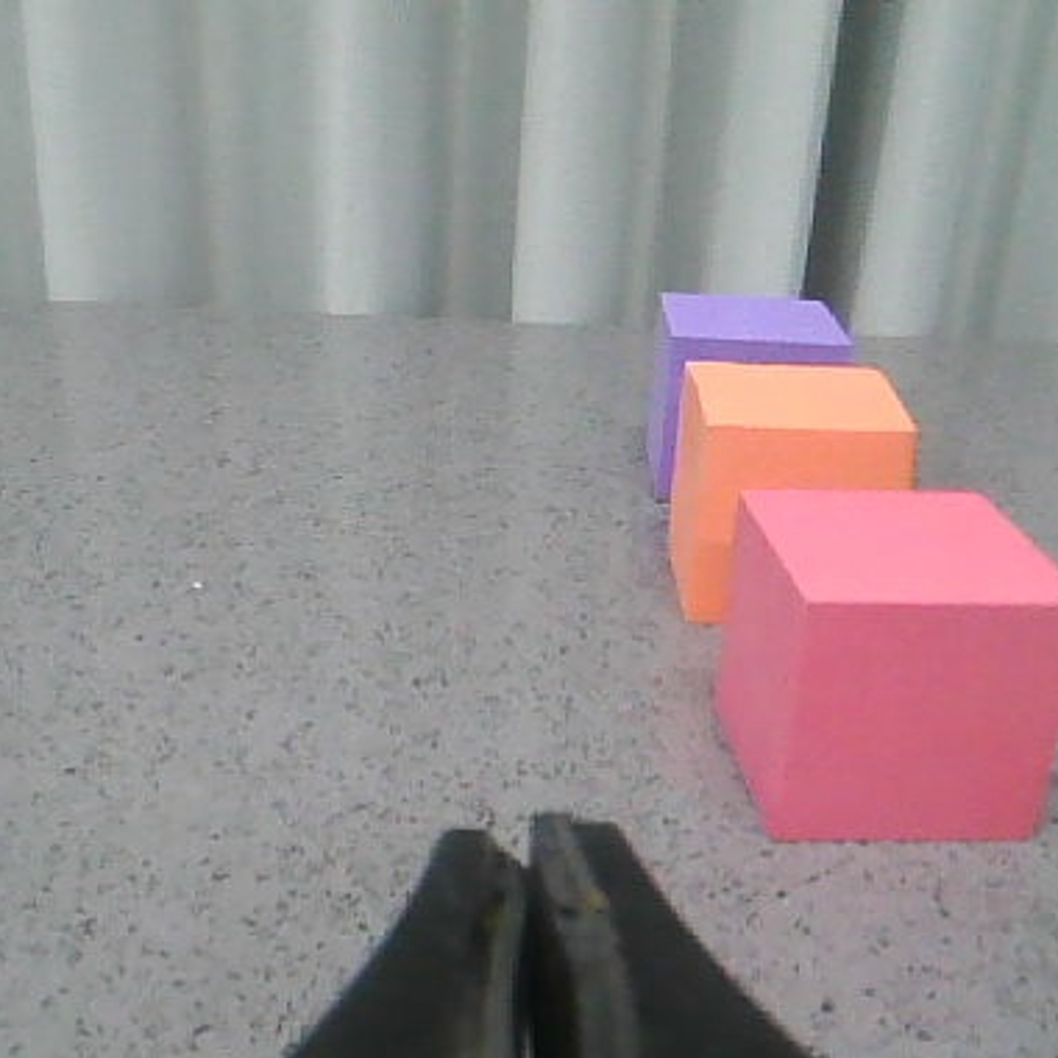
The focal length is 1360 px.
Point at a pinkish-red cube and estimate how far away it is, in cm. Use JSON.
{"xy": [906, 633], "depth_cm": 28.0}
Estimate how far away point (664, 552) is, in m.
0.442
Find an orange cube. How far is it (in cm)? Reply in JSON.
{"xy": [758, 424], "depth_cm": 37.0}
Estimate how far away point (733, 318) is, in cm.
47.6
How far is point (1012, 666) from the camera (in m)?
0.285
